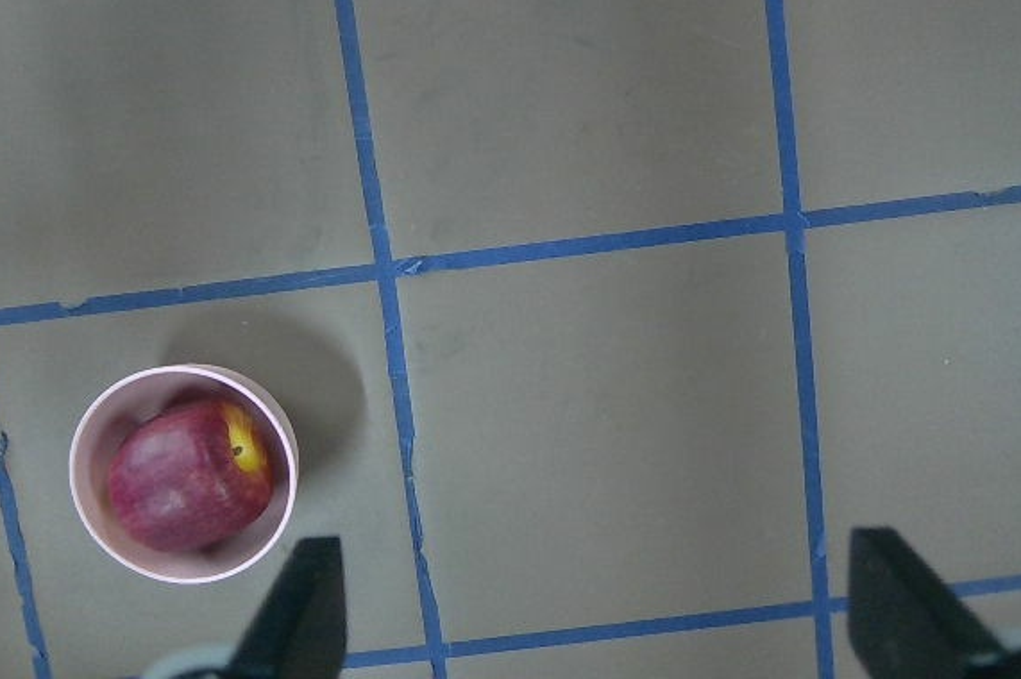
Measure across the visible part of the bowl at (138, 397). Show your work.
Real span ≈ 11.8 cm
Opposite edges: (184, 365), (184, 583)
Span in the image = 583 − 365 = 218 px
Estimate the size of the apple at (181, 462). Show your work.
Real span ≈ 7.5 cm
Opposite edges: (160, 414), (217, 539)
Span in the image = √((217 − 160)² + (539 − 414)²) = 137 px
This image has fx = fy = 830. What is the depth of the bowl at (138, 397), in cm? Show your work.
Distance = focal length × real span ÷ span in the image = 830 × 11.8 ÷ 218 = 44.9 cm
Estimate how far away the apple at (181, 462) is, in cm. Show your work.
Distance = focal length × real span ÷ span in the image = 830 × 7.5 ÷ 137 = 45.4 cm
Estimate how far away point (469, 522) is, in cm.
49.6
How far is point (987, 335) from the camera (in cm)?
48.3
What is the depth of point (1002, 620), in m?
0.505
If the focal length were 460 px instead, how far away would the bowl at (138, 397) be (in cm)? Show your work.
Distance = focal length × real span ÷ span in the image = 460 × 11.8 ÷ 218 = 24.9 cm
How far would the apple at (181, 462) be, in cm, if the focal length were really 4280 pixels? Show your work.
Distance = focal length × real span ÷ span in the image = 4280 × 7.5 ÷ 137 = 234.3 cm
